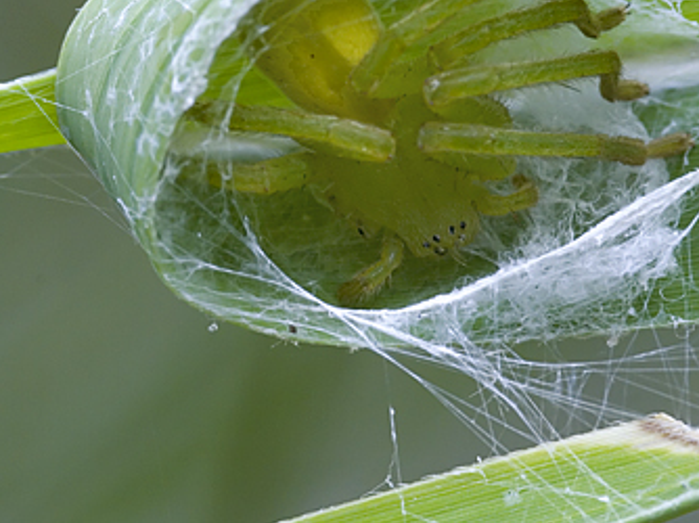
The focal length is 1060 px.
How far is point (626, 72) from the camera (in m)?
0.046
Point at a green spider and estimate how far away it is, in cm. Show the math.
Pixel: (413, 105)
Edges: (191, 118), (643, 84)
Apparent size = sqrt((643 - 191)^2 + (118 - 84)^2) = 453 px
Actual size ≈ 2.0 cm
Distance = focal length * actual size / apparent size = 1060 * 2.0 / 453 = 4.7 cm
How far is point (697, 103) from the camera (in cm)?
4.5
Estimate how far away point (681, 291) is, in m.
0.042
